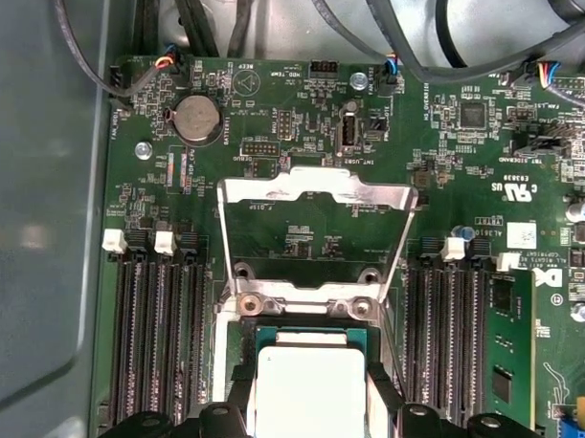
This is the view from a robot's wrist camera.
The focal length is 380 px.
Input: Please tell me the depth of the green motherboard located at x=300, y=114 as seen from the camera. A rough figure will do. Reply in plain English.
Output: The depth is 170 mm.
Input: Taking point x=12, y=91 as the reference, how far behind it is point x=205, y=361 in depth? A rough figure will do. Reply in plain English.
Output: Around 48 mm deeper.
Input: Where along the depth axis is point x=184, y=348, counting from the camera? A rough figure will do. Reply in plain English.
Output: 161 mm.
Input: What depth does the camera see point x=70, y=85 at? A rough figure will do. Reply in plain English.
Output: Roughly 142 mm.
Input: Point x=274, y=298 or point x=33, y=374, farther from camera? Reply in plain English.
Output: I think point x=274, y=298.
